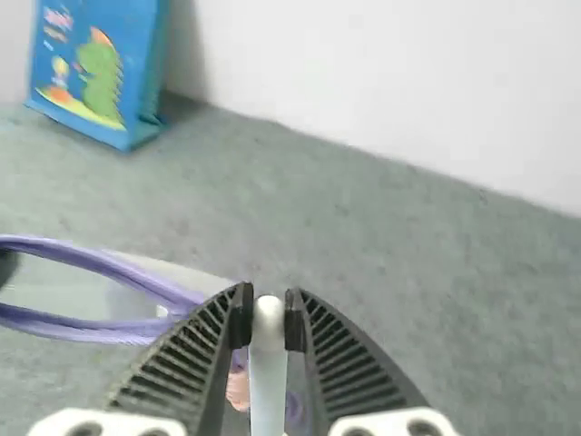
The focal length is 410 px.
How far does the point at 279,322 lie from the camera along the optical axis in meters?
0.127

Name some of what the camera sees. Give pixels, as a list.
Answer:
- white pen (268, 363)

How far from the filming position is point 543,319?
14.20 inches

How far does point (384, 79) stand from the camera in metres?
0.457

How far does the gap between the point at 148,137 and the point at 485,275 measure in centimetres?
44.1

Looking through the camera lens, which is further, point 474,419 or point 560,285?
point 560,285

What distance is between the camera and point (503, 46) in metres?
0.380

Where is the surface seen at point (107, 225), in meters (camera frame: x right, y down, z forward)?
(-0.207, 0.008, 0.445)

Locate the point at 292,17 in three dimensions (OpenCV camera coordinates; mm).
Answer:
(-7, -226, 463)

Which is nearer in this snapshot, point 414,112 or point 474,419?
point 474,419

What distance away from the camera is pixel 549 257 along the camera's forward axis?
0.406m

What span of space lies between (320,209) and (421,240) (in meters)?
0.113

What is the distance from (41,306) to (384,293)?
1.033 ft

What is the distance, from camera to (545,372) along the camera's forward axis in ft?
1.078

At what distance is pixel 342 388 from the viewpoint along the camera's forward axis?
87 mm

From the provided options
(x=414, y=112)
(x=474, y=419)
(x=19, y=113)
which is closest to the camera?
(x=474, y=419)

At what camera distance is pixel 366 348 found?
0.321ft

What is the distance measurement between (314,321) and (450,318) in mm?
286
